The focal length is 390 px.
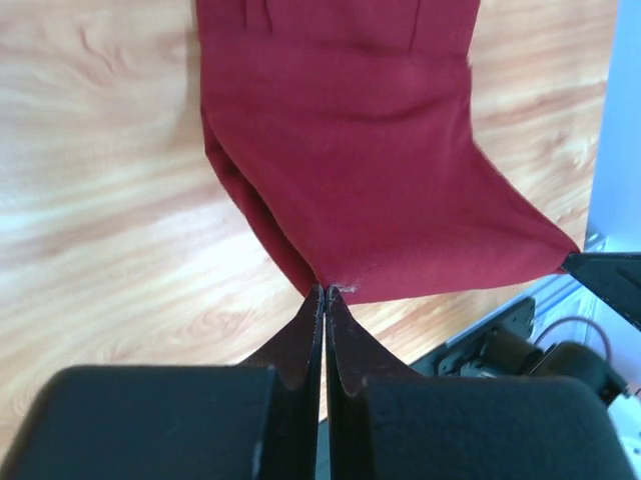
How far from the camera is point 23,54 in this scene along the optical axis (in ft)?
0.660

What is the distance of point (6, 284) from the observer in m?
0.226

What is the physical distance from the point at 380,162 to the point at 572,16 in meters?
0.328

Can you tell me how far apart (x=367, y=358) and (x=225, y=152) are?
211 millimetres

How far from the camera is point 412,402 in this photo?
0.103 ft

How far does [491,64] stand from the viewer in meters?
0.389

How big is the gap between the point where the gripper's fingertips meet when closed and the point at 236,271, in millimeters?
170

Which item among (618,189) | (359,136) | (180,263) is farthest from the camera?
(618,189)

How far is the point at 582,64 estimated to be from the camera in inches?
18.66

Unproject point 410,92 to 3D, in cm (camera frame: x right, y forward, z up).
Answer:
(7.0, 32.9, 12.7)

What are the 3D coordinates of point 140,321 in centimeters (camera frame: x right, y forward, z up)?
(-13.2, 27.6, -5.6)

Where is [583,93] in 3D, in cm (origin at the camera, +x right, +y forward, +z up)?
(32.8, 49.4, 19.2)

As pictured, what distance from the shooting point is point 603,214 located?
643 millimetres

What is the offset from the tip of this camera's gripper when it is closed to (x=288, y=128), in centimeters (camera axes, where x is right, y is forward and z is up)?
(-2.6, 12.8, 10.2)

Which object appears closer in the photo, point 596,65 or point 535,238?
point 535,238

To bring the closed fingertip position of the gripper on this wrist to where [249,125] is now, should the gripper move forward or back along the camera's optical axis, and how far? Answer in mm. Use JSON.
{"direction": "forward", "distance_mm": 113}

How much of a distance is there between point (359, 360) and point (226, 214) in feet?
0.738

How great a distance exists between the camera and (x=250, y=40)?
0.255 metres

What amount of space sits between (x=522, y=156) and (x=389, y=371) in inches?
18.24

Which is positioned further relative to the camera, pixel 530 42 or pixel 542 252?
pixel 530 42

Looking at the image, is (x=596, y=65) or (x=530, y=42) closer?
(x=530, y=42)

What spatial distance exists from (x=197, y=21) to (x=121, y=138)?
0.086 meters

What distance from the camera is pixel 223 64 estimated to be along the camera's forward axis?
0.820 ft

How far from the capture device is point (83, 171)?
230mm

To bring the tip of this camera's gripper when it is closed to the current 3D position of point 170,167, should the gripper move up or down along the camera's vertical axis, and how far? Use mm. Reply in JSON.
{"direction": "up", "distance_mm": 70}

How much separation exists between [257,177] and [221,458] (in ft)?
0.721

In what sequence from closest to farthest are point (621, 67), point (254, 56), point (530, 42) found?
point (254, 56), point (530, 42), point (621, 67)
